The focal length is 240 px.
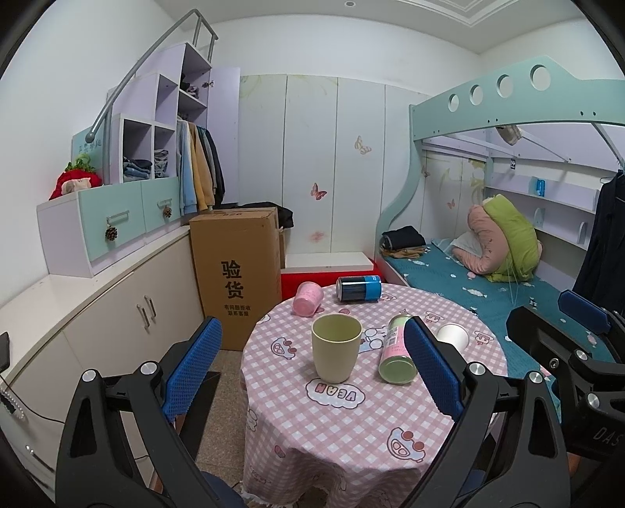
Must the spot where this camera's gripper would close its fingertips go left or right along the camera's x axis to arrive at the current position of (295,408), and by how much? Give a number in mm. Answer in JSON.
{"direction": "left", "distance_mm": 25}

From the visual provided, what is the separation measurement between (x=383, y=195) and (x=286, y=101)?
1077 millimetres

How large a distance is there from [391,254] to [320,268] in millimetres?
544

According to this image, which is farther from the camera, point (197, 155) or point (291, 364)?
point (197, 155)

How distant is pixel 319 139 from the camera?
5.512ft

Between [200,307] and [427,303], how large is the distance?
117.6 cm

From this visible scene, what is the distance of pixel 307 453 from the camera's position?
0.769 feet

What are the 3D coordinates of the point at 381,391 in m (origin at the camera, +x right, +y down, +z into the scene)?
(0.112, 0.229, 0.334)

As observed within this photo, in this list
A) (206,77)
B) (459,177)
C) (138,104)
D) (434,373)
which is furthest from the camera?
(459,177)

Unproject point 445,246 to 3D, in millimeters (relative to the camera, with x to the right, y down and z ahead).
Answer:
(1136, -43, 1829)

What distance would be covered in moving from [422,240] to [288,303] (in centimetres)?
141.0

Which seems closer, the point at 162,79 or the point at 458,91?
the point at 162,79

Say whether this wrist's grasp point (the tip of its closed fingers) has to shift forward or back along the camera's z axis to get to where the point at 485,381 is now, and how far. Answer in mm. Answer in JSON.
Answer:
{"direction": "back", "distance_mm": 73}

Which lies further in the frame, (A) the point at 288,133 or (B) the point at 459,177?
(B) the point at 459,177

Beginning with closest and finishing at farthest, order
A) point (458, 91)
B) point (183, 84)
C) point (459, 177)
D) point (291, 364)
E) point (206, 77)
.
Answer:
point (291, 364) < point (458, 91) < point (183, 84) < point (206, 77) < point (459, 177)

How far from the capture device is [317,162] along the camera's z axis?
5.700 feet

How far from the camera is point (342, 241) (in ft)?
6.39

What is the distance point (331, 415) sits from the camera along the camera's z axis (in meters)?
0.29

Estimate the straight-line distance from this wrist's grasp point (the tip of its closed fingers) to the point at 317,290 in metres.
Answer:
0.45

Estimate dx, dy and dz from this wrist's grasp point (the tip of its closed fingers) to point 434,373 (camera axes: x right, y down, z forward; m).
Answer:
(0.048, 0.013, -0.054)

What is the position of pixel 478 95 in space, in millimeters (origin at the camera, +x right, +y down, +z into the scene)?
(923, -869, 881)

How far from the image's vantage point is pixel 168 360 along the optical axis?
2.83 inches

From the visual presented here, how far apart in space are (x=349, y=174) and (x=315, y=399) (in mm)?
1702

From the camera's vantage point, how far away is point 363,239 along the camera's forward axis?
1956mm

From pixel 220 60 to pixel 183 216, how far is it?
136.6 cm

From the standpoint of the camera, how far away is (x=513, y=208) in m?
1.27

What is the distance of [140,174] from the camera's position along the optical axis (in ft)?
2.66
